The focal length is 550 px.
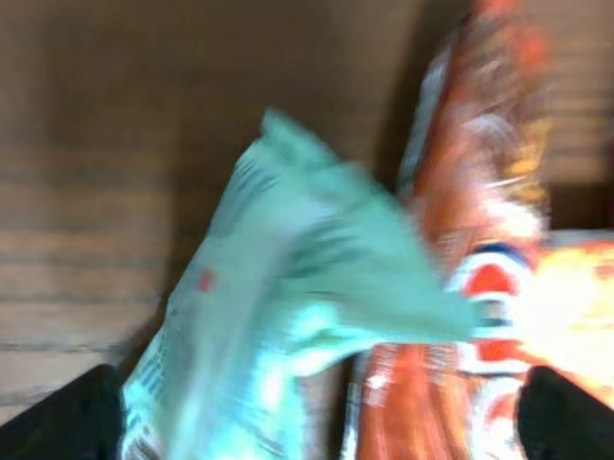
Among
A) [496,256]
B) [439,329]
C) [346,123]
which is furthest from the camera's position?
[346,123]

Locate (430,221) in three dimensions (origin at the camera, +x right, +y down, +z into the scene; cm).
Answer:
(3.4, -0.2, 14.8)

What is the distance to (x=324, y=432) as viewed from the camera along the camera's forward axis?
6.94 inches

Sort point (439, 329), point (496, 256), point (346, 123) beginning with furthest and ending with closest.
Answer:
point (346, 123), point (496, 256), point (439, 329)

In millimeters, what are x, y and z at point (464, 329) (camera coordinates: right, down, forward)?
(32, 20, 110)

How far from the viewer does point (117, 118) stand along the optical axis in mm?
154

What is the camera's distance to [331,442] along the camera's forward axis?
0.177m

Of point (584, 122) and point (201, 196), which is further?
point (584, 122)

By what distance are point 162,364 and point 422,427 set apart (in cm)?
7.0

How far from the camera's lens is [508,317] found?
14.4 cm

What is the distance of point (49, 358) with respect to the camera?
15.7cm

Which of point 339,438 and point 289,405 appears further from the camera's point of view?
point 339,438

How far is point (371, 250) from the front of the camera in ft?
0.377

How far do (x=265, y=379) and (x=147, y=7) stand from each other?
10.7 centimetres

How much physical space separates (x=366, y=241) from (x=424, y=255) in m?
0.015

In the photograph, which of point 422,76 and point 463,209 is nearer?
point 463,209

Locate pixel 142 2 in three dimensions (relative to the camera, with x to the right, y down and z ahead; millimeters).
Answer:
(-46, -64, 152)

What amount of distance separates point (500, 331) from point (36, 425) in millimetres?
112

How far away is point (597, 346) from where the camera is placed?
0.516ft

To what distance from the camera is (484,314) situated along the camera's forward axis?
0.471 feet

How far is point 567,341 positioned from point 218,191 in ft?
0.363

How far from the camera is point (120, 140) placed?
155 mm
